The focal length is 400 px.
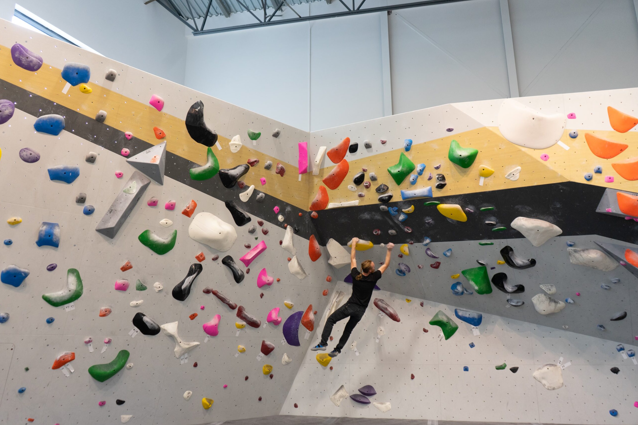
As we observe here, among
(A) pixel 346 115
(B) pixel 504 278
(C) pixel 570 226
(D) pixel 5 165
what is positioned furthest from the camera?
(A) pixel 346 115

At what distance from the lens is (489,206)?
390 centimetres

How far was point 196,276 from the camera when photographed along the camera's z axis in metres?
3.78

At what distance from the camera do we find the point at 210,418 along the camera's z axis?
403cm

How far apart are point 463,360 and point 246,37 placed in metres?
6.91

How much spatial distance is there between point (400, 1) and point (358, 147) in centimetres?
403

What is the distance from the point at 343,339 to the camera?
4343 mm

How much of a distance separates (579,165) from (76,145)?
415 centimetres

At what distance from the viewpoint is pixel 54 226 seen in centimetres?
299

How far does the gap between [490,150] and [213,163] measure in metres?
2.67

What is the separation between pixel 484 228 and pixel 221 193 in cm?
268

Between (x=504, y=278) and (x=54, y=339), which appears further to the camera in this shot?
(x=504, y=278)

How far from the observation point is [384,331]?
16.3 ft

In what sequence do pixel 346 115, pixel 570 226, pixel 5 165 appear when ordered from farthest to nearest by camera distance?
pixel 346 115, pixel 570 226, pixel 5 165

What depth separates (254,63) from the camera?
7797mm

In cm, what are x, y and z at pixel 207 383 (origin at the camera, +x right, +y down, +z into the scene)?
(-110, 170, 394)

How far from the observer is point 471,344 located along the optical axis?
465cm

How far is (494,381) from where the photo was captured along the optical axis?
4.48m

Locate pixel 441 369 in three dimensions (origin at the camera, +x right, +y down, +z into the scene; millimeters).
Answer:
(1435, 1850, 4668)

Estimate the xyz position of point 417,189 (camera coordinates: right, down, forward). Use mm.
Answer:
(1037, -247, 4200)

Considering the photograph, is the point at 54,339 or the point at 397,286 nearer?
the point at 54,339

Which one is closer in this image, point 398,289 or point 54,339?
point 54,339

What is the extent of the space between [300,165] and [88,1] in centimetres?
441
